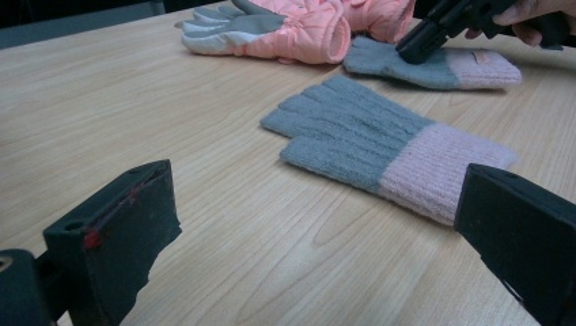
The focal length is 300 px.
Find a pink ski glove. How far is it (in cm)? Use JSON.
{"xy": [296, 30], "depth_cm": 29.8}
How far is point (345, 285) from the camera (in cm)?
13.2
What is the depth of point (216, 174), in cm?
18.9
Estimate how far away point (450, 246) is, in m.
0.147
